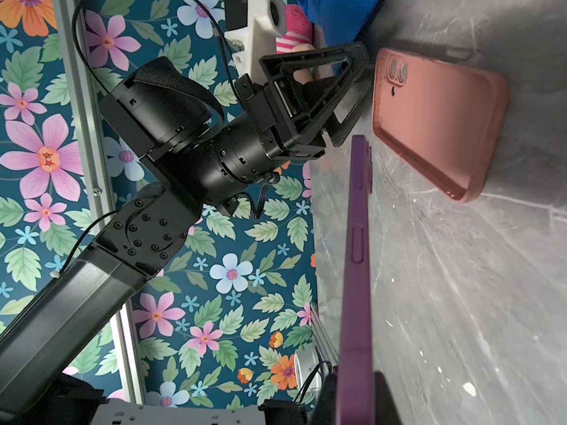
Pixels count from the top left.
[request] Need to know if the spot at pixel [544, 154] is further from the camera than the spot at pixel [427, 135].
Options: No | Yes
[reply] No
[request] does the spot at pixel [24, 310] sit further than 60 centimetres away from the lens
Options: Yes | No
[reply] No
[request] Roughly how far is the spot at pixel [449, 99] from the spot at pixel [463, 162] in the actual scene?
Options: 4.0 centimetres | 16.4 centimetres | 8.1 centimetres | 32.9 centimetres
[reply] 4.0 centimetres
